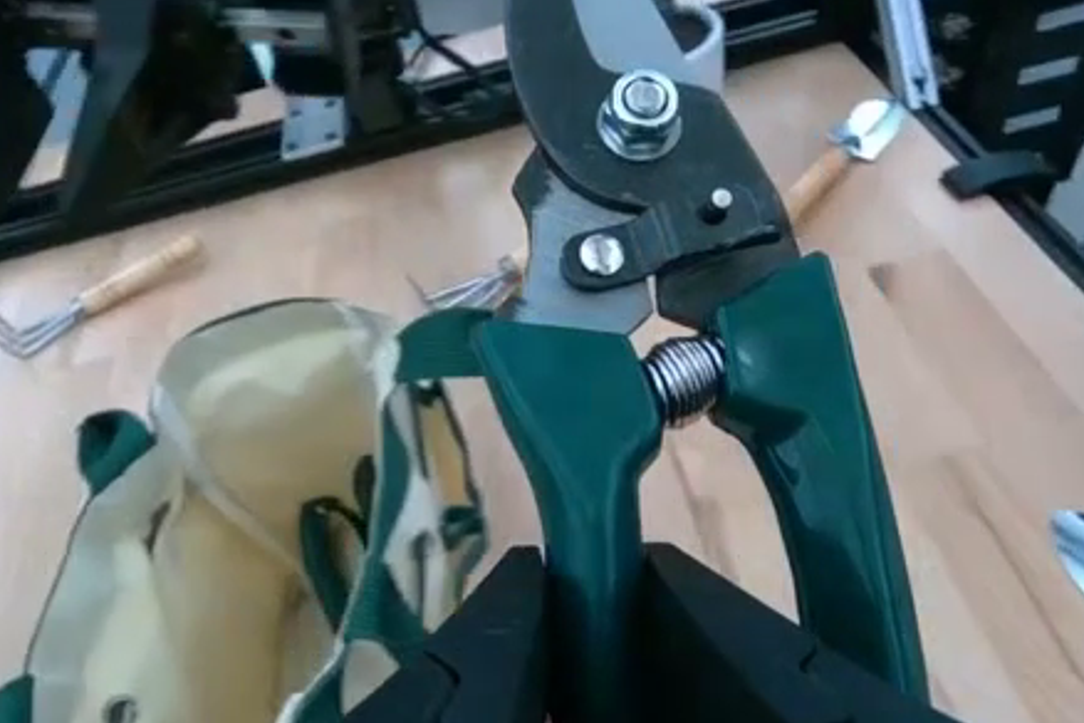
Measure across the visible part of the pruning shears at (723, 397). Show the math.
Real size: about 4.7 cm
Opposite edges: (510, 439), (855, 372)
Size in pixels = sqrt((855 - 510)^2 + (439 - 372)^2) = 351 px
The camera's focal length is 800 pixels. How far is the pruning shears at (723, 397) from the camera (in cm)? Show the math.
Distance from the camera = focal length * real size / size in pixels = 800 * 4.7 / 351 = 10.7 cm
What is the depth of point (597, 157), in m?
0.11
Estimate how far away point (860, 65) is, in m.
0.59
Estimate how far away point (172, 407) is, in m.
0.28
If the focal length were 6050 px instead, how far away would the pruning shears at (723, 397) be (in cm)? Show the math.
Distance from the camera = focal length * real size / size in pixels = 6050 * 4.7 / 351 = 81.0 cm
